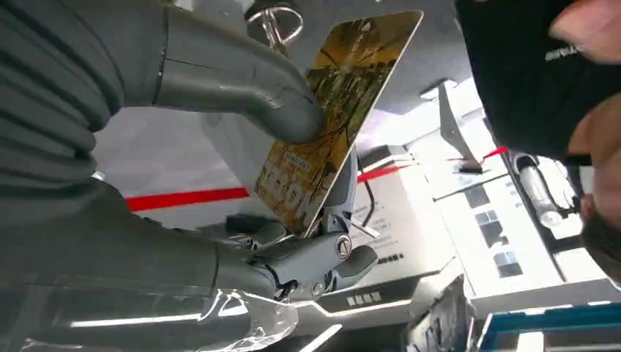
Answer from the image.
viewer distance to pixel 230,117 (millimetres): 1106
depth to pixel 553,217 (millimetres): 1481
camera depth of pixel 224,19 (millimetres): 1227
viewer distance to pixel 248,218 (millimetres): 1087
distance pixel 230,117 to pixel 248,218 (millimetres): 357
real distance pixel 553,217 to pixel 224,19 (millimetres): 1704
